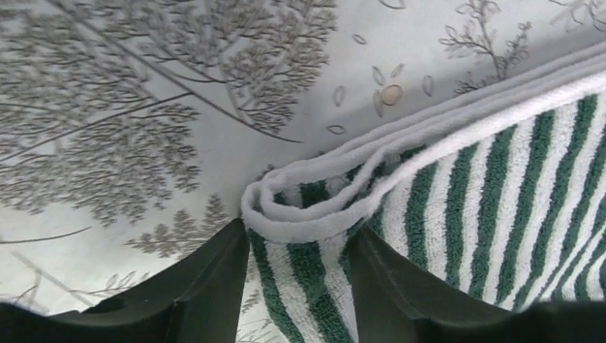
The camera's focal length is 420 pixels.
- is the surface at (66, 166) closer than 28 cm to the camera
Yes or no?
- yes
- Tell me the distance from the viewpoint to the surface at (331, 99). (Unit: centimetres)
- 13.1 cm
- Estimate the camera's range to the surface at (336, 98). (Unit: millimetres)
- 132 mm
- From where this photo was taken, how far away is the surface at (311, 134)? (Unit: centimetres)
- 13.7 cm
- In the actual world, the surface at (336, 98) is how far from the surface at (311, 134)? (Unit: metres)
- 0.014 m
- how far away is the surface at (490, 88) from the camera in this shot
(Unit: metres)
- 0.151 m
